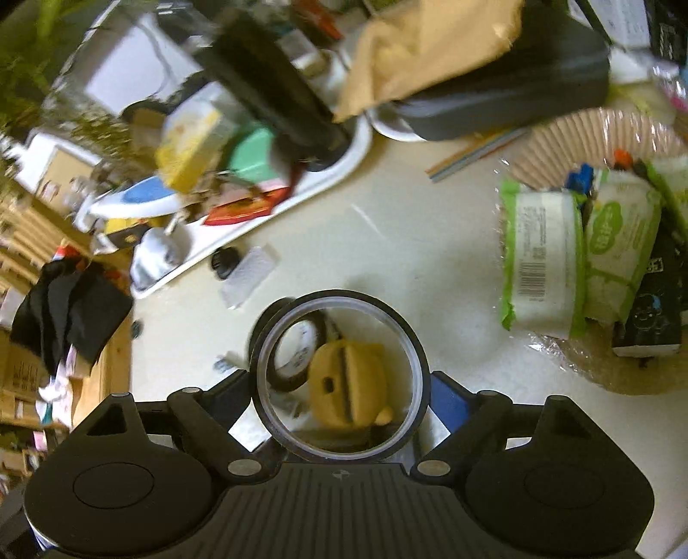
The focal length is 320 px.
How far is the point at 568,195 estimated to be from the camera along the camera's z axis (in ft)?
0.547

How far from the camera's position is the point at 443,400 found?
11.7 centimetres

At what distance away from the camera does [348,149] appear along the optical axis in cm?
31.5

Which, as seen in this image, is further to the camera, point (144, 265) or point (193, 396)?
point (144, 265)

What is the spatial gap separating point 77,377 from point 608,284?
91.1cm

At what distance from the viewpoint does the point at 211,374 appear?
0.331 m

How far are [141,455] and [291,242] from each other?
28.7 cm

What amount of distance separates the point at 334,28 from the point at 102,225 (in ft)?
1.904

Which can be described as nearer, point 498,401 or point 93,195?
point 498,401

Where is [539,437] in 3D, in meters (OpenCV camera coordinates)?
(0.048, 0.033, 0.061)

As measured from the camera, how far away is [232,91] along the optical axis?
9.15 inches

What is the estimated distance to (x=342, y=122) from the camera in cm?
31.2

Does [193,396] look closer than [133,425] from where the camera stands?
No

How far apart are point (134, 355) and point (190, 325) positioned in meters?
0.162

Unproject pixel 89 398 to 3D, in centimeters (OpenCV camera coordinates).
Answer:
(-56.9, 22.6, 54.1)

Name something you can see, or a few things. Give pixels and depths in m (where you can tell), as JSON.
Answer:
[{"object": "black tape roll", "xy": [296, 359], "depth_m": 0.265}, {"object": "thin dark tape ring", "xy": [339, 296]}]

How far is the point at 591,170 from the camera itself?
18.4 centimetres

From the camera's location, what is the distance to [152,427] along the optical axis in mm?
76
